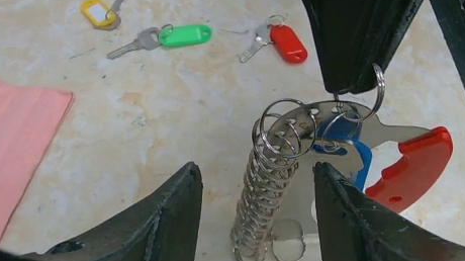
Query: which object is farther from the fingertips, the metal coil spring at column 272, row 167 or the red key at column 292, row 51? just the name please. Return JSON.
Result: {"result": "red key"}
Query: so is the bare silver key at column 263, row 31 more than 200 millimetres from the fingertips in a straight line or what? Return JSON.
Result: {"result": true}
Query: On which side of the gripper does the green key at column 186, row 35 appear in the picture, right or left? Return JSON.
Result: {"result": "left"}
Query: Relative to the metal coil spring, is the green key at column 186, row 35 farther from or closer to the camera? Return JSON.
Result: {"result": "farther"}
